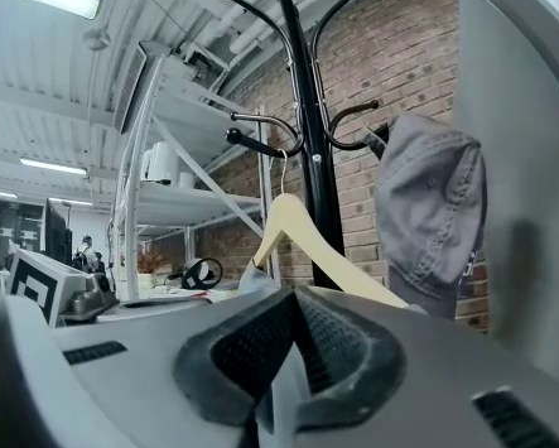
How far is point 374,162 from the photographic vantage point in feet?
2.208

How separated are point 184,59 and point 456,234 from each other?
183.5cm

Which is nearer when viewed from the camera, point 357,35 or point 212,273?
point 357,35

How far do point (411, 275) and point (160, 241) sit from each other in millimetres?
2609

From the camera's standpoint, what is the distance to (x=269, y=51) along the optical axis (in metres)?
1.103

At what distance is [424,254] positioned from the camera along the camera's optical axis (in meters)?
0.146

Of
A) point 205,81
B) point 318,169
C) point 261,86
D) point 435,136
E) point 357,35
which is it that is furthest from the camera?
point 205,81

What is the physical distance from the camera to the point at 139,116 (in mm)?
744

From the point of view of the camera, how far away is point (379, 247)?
67.8 cm

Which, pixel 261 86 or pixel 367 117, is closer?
pixel 367 117

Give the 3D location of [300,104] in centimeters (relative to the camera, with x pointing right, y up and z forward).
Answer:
(3.4, 19.7, 27.4)

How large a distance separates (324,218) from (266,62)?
4.793 ft

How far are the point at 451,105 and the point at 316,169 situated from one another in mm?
666

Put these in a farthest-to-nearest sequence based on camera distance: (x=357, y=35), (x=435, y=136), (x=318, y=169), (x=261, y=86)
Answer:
1. (x=261, y=86)
2. (x=357, y=35)
3. (x=318, y=169)
4. (x=435, y=136)

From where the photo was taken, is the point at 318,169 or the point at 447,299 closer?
the point at 447,299

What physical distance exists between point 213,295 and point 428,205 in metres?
0.807

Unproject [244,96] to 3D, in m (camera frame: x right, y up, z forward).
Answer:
(-0.295, 0.989, 1.287)

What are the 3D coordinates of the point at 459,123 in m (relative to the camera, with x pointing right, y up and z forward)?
(0.450, 0.238, 0.314)

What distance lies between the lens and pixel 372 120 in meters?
0.657

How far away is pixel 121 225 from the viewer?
1.122 m

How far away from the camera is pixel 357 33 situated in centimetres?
64.5

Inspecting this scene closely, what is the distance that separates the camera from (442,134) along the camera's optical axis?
0.129 meters

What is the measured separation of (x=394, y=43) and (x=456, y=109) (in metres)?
0.578
